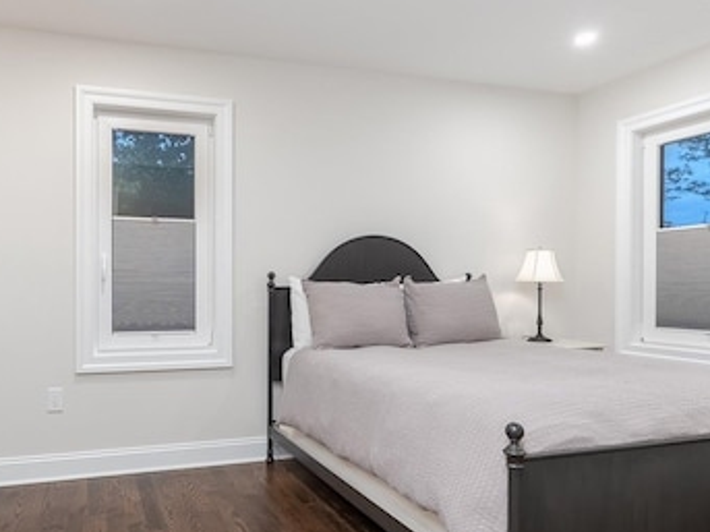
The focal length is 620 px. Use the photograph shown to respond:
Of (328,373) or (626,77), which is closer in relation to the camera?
(328,373)

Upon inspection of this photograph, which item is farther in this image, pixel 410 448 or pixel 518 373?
pixel 518 373

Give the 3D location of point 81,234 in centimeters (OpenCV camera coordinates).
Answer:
(-155, -18, 333)

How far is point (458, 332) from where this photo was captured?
146 inches

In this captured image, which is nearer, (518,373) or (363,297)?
(518,373)

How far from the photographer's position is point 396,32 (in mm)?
3612

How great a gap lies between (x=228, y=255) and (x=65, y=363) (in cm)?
114

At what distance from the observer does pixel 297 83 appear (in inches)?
157

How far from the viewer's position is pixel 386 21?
137 inches

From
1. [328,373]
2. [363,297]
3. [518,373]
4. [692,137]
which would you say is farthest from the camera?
[692,137]

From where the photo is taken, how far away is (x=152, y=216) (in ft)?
11.9

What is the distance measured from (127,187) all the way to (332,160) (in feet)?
4.31

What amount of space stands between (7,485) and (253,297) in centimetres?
175

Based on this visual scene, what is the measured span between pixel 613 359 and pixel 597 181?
211 centimetres

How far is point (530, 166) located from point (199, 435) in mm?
3044

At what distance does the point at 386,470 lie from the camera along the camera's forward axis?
2.30m

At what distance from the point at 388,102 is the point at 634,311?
2.21 metres

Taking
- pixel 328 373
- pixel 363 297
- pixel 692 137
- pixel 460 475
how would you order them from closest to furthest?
pixel 460 475, pixel 328 373, pixel 363 297, pixel 692 137

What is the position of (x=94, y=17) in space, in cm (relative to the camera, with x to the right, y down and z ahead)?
(-138, -130, 318)

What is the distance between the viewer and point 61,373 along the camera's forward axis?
324 centimetres

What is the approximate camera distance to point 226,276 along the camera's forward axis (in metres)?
3.70

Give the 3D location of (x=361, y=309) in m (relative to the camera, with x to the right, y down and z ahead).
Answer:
(0.02, 0.25, 3.48)

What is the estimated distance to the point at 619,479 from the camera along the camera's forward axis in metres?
1.91
